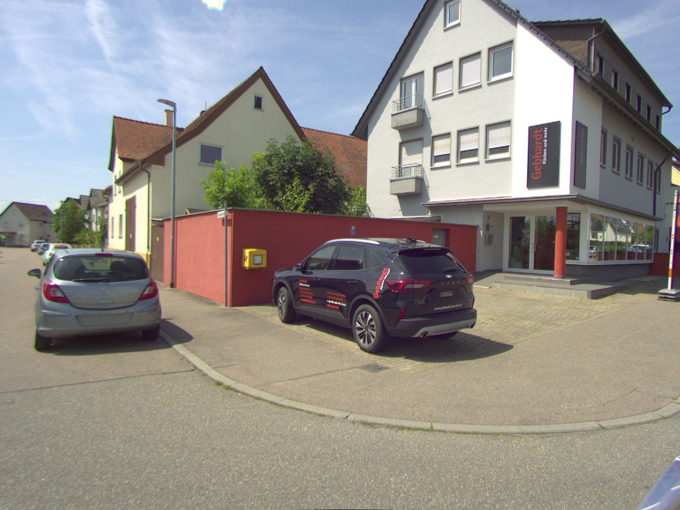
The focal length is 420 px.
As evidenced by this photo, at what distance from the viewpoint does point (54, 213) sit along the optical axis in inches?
2916

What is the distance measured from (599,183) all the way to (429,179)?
20.2 ft

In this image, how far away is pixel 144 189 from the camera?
2041 centimetres

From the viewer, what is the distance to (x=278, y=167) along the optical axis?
46.4ft

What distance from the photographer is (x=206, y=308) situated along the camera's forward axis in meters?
10.2

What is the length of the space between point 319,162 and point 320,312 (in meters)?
9.22

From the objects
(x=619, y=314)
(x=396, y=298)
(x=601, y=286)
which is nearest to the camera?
(x=396, y=298)

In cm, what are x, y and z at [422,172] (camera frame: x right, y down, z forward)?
(349, -337, 1777)

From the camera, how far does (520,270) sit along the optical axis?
647 inches

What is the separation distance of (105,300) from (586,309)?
1028 cm

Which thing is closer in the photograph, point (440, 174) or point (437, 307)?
point (437, 307)

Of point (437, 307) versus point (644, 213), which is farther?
point (644, 213)

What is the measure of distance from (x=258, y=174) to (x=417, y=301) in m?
10.1

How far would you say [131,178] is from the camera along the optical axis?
2348cm

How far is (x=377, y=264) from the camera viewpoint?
251 inches

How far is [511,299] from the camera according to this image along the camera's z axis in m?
11.4

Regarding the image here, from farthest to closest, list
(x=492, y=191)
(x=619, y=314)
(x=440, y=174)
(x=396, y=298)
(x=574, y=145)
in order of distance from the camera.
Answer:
(x=440, y=174)
(x=492, y=191)
(x=574, y=145)
(x=619, y=314)
(x=396, y=298)

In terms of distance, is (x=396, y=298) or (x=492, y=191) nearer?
(x=396, y=298)

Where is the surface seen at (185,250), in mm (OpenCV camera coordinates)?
(-5114, -135, 14090)

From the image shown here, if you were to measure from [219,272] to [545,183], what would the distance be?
1064cm

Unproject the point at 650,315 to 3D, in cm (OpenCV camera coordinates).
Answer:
(703, 131, 938)

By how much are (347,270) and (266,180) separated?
28.5 ft

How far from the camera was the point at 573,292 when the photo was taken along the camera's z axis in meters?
12.1
